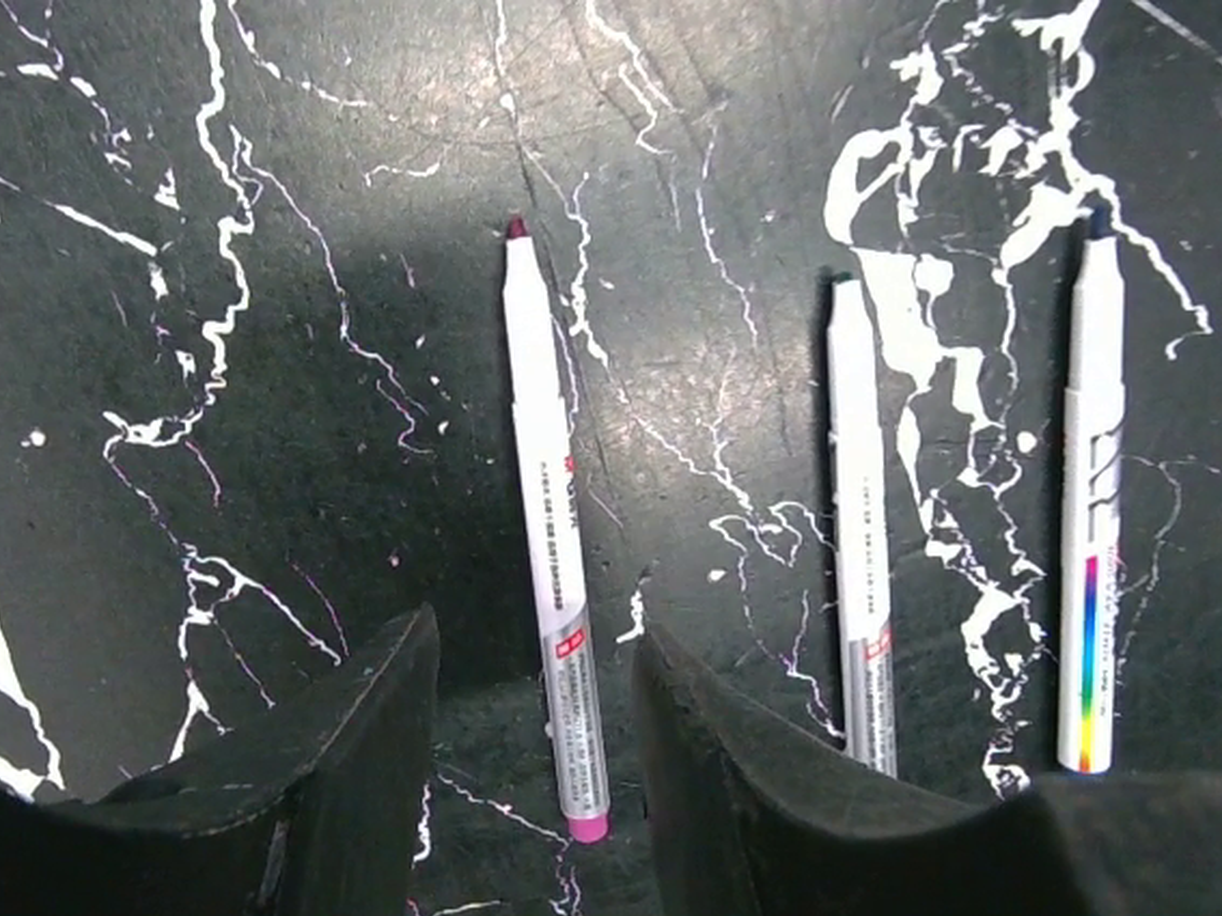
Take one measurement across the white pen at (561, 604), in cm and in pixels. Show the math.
Actual size ≈ 13.1 cm
Endpoints: (518, 218), (588, 841)
Size in the image = sqrt((588 - 518)^2 + (841 - 218)^2) = 627 px
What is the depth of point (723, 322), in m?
0.16
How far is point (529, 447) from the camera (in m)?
0.16
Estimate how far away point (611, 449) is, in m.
0.17
